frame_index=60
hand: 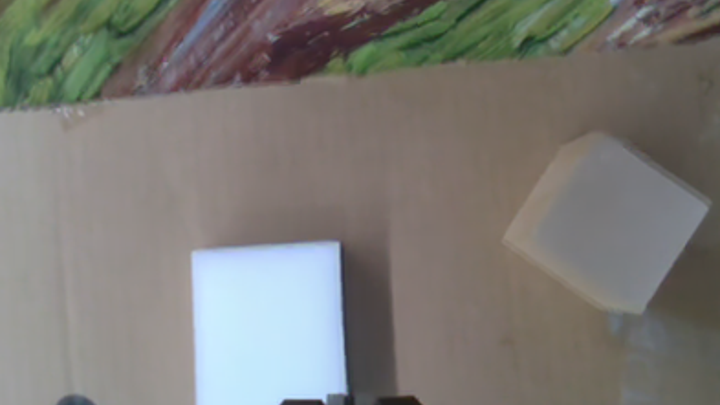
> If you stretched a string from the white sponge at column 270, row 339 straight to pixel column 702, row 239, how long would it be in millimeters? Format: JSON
{"answer_mm": 224}
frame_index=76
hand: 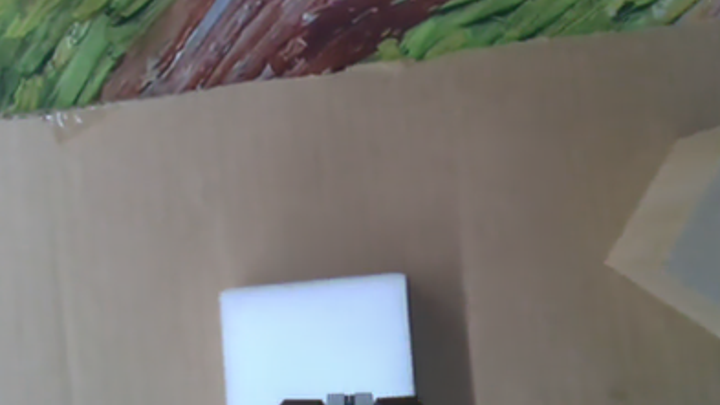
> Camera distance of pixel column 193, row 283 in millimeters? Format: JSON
{"answer_mm": 336}
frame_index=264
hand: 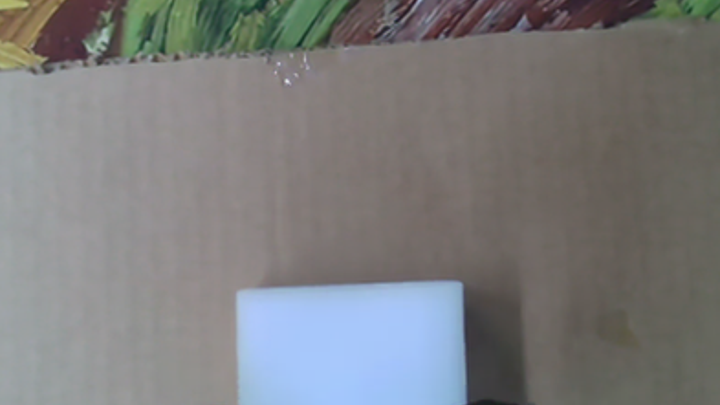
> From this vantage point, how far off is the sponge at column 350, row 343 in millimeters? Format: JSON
{"answer_mm": 243}
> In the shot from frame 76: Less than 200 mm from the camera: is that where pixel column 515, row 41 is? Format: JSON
{"answer": false}
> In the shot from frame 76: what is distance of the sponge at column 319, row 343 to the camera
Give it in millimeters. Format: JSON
{"answer_mm": 300}
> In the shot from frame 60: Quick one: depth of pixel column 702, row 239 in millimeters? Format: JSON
{"answer_mm": 423}
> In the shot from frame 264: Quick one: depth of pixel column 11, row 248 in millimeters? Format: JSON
{"answer_mm": 283}
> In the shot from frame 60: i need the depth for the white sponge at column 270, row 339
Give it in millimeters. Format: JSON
{"answer_mm": 379}
